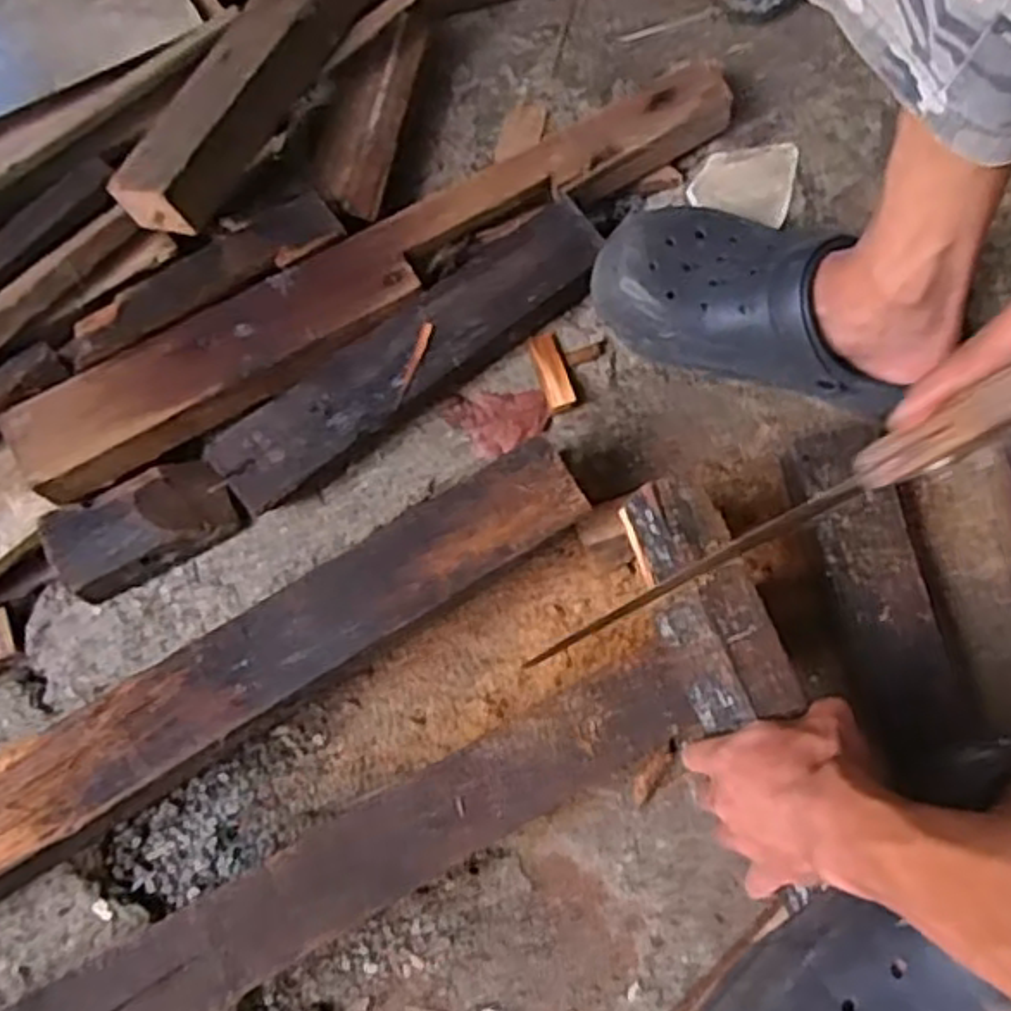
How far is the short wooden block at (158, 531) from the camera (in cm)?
66.6
